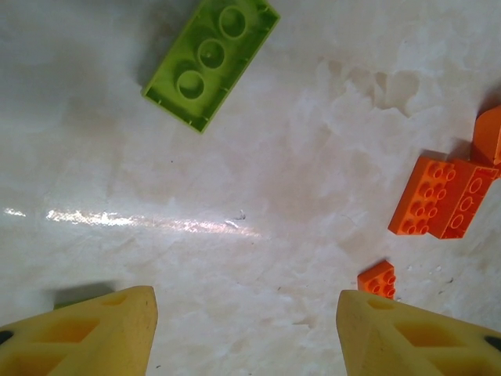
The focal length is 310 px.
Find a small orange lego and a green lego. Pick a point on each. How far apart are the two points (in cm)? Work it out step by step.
Small orange lego: at (377, 279), depth: about 26.0 cm
Green lego: at (210, 61), depth: about 13.6 cm
Offset across the image: about 18.4 cm
Depth offset = 26.0 - 13.6 = 12.4 cm
Distance = sqrt(offset across the image^2 + depth offset^2) = sqrt(18.4^2 + 12.4^2) = 22.2 cm
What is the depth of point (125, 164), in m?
0.15
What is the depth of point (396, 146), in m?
0.22
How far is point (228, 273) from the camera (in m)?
0.20
